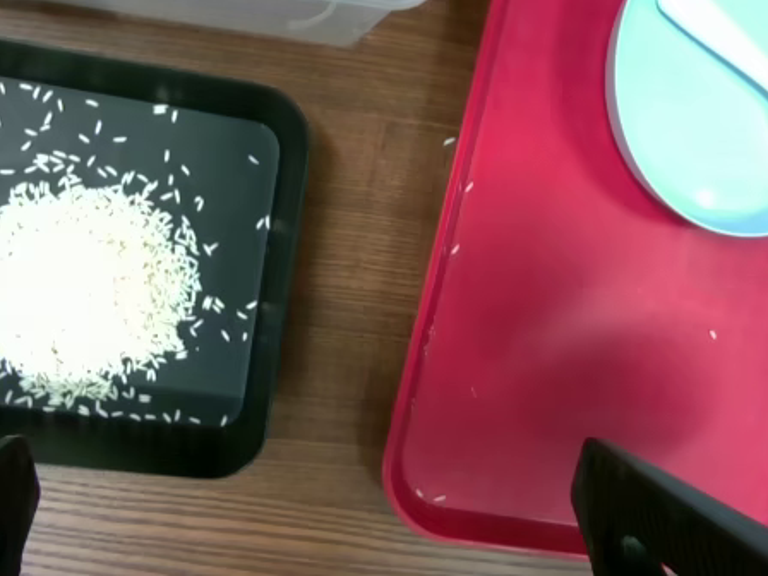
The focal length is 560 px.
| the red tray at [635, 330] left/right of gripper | right |
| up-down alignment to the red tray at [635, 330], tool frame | down 10.6 cm |
